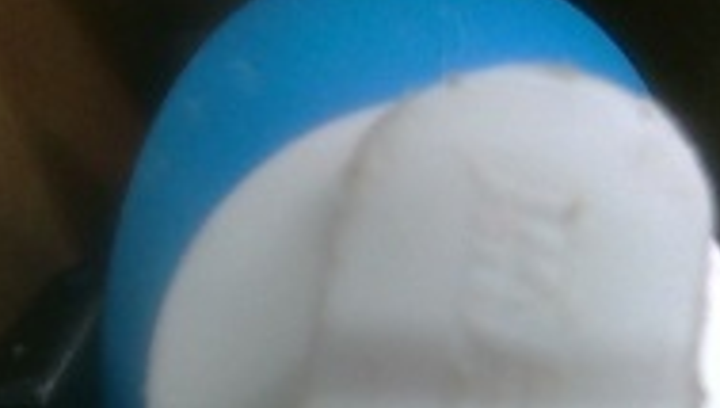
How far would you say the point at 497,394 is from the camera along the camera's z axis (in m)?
0.063

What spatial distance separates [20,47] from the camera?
0.361 feet

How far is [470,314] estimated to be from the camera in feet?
0.204

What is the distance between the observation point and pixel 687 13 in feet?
0.321

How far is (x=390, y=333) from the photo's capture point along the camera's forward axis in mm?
62

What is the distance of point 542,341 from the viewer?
6.3cm
